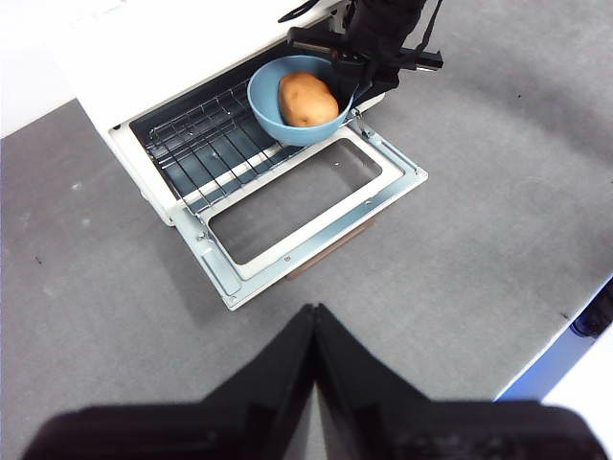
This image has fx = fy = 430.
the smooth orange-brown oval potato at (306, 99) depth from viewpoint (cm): 51.6
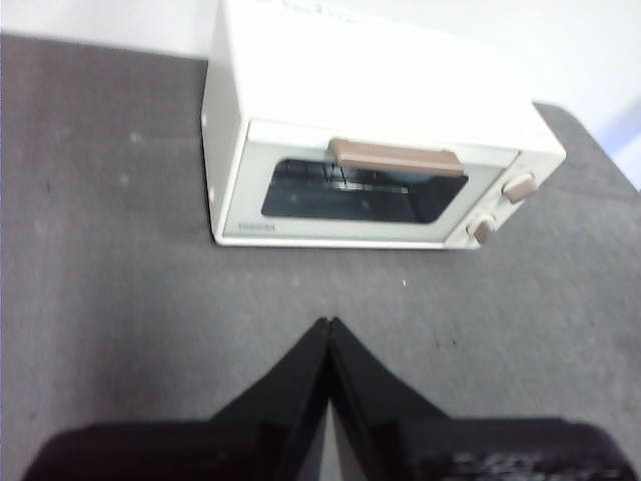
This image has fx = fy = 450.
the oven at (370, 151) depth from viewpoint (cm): 40.9
